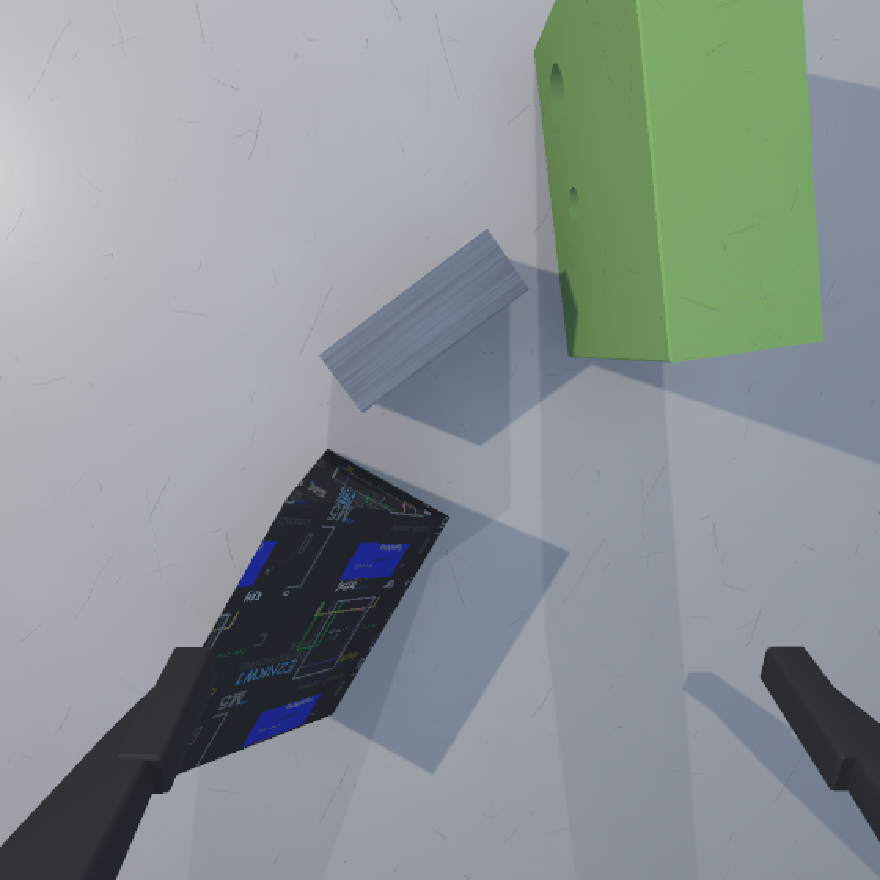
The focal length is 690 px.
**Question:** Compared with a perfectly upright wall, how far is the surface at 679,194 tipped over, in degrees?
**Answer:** 90

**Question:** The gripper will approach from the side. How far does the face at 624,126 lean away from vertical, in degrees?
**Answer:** 0

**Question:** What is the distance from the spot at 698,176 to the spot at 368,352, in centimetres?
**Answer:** 10.0

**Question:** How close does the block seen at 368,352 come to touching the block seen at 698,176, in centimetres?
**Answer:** 1.8

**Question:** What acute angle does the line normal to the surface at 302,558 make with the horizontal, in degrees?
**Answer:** 31

